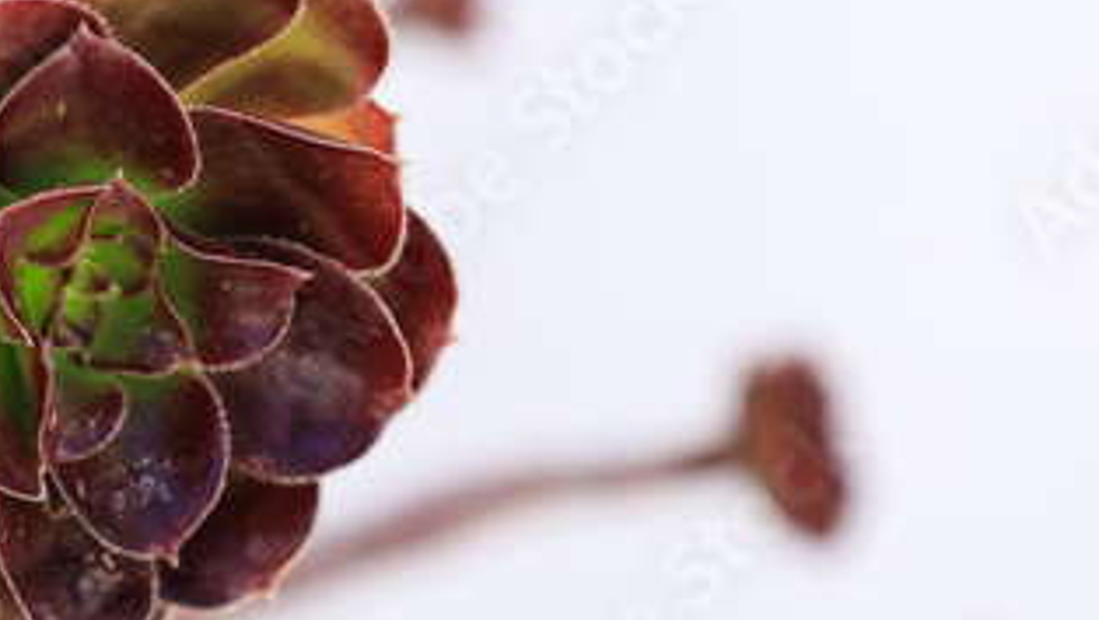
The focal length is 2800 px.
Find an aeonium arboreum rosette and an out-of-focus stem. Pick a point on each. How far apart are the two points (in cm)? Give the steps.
Aeonium arboreum rosette: at (71, 278), depth: about 32.6 cm
Out-of-focus stem: at (491, 506), depth: about 58.3 cm
Gap across the image: about 7.2 cm
Depth gap = 58.3 - 32.6 = 25.7 cm
Distance = sqrt(gap across the image^2 + depth gap^2) = sqrt(7.2^2 + 25.7^2) = 26.7 cm
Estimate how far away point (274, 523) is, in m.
0.341
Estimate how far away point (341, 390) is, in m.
0.332
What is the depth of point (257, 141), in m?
0.327
